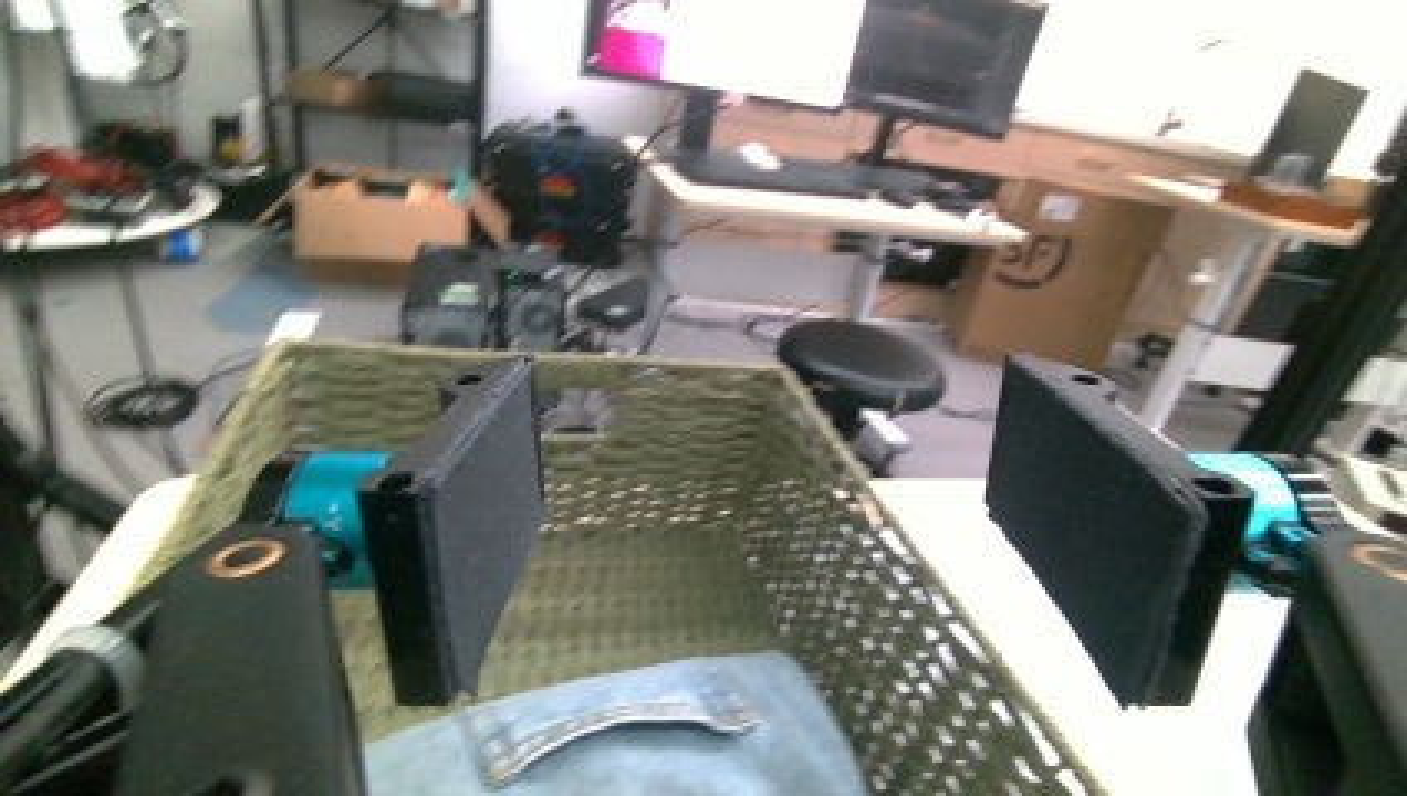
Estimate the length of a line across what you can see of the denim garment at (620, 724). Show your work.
True size ≈ 17.5 cm
Opposite edges: (423, 724), (834, 724)
Size in pixels = 834 - 423 = 411 px
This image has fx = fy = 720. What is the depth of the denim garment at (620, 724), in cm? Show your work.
Depth = focal length · true size / size in pixels = 720 · 17.5 / 411 = 30.7 cm
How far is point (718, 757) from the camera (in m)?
0.30
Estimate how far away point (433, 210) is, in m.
2.26
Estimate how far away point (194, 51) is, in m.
2.47
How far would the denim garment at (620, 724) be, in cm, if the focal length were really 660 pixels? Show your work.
Depth = focal length · true size / size in pixels = 660 · 17.5 / 411 = 28.1 cm
